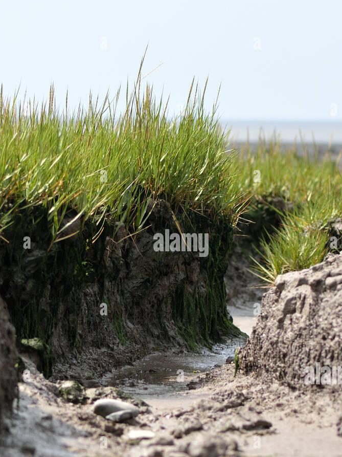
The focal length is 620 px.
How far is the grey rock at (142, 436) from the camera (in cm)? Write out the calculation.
Opposite edges: (126, 436), (155, 436)
True span ≈ 18.0 cm
Span in the image = 155 - 126 = 29 px
Distance from the camera = focal length × true span / span in the image = 620 × 18.0 / 29 = 384.8 cm
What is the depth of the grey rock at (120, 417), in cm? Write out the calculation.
Opposite edges: (105, 417), (138, 414)
True span ≈ 22.1 cm
Span in the image = √((138 - 105)² + (417 - 414)²) = 33 px
Distance from the camera = focal length × true span / span in the image = 620 × 22.1 / 33 = 415.2 cm
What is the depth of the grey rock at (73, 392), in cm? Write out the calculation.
Opposite edges: (58, 391), (84, 391)
True span ≈ 19.0 cm
Span in the image = 84 - 58 = 26 px
Distance from the camera = focal length × true span / span in the image = 620 × 19.0 / 26 = 453.1 cm
